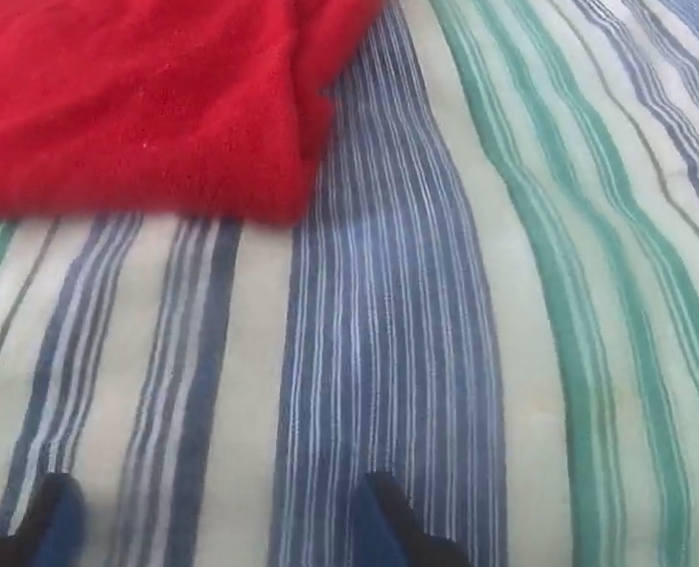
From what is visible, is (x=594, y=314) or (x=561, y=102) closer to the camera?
(x=594, y=314)

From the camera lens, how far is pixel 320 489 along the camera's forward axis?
0.377ft

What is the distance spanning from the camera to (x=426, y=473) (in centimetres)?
11.8

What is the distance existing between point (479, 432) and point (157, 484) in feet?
0.228

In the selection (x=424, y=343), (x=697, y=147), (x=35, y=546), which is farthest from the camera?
(x=697, y=147)

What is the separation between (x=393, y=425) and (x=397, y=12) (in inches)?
7.67

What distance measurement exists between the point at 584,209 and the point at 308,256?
0.085m

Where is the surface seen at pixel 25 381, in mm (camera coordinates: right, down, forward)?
(-80, 24, 130)

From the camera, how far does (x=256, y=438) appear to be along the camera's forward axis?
12.2 cm

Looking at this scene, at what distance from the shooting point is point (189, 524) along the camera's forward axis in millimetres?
108

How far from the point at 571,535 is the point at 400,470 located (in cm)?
4.0

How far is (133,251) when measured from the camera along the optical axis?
0.159 meters

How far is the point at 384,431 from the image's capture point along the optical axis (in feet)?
0.405

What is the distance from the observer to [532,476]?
11.7 cm

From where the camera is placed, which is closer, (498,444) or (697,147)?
(498,444)

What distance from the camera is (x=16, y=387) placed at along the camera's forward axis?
12.8cm

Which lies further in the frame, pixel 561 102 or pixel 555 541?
pixel 561 102

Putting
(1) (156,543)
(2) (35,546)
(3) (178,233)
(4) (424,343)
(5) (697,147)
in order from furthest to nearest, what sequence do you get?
(5) (697,147) → (3) (178,233) → (4) (424,343) → (1) (156,543) → (2) (35,546)

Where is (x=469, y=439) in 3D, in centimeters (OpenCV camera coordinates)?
(2.7, 3.2, 12.2)

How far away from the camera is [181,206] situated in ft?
0.542

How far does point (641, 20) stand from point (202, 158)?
0.743 ft

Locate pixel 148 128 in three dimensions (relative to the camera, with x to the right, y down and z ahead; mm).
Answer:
(-63, -52, 180)

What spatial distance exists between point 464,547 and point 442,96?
153 mm
